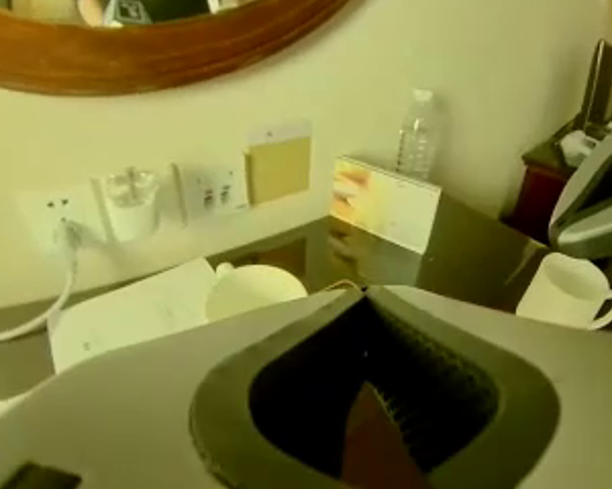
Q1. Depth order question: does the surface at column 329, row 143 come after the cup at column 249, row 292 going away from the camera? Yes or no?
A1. yes

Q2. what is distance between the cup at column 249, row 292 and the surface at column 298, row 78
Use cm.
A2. Around 28.5 cm, point to point.

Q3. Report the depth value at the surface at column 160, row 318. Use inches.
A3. Its depth is about 14.3 in.

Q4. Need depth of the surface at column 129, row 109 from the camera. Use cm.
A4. Close to 30.4 cm.

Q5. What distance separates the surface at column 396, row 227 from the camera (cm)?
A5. 46.9 cm, roughly.

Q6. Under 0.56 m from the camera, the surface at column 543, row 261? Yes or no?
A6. yes

